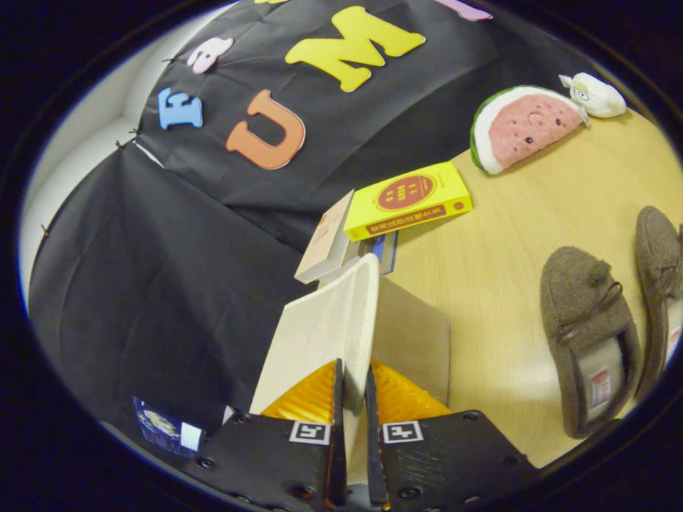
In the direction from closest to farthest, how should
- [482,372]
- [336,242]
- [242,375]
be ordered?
[482,372]
[336,242]
[242,375]

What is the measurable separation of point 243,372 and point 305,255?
2.180 feet

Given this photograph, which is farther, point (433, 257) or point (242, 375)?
point (242, 375)

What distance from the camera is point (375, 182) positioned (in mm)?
748

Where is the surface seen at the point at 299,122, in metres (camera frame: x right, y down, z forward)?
(-0.154, -0.523, 0.649)

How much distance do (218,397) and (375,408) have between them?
1.013m

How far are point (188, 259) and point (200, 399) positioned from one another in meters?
0.702

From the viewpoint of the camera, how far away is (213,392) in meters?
0.676

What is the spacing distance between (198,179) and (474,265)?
117.3cm

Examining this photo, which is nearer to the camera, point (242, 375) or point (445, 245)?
point (445, 245)

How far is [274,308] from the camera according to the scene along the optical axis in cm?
93.8

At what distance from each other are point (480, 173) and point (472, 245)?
224mm

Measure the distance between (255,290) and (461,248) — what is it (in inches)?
32.89

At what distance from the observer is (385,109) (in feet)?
1.765

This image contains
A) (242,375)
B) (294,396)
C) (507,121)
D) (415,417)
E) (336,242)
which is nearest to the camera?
(415,417)

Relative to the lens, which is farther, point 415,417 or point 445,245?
point 445,245

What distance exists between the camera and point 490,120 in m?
0.271

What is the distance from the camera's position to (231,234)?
95.2cm

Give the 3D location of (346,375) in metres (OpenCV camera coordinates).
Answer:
(0.002, 0.085, 0.124)

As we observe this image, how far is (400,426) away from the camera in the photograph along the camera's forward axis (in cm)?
5.9

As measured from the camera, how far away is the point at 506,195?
1.022 feet

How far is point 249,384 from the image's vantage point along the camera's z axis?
2.521ft

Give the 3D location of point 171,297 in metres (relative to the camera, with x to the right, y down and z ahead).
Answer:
(-0.714, 0.190, 0.738)
